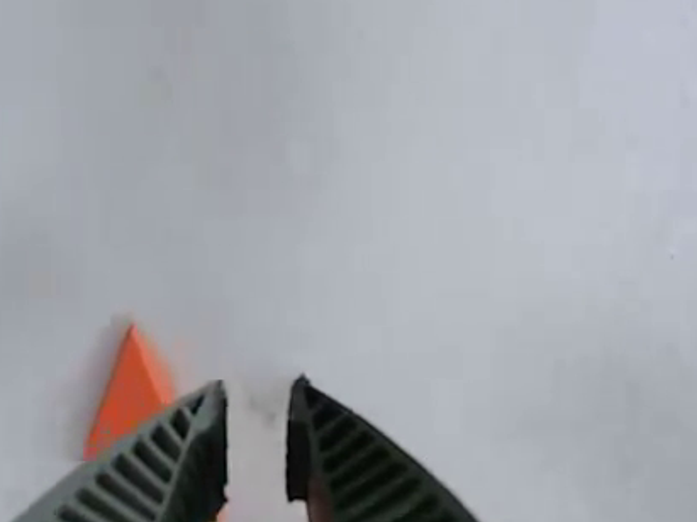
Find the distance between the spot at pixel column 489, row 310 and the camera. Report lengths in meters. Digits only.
0.185
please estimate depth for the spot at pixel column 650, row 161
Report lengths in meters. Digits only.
0.186
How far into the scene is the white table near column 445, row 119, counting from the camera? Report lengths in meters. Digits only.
0.186
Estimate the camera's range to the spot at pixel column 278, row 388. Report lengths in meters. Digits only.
0.185
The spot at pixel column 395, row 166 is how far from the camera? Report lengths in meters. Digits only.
0.186
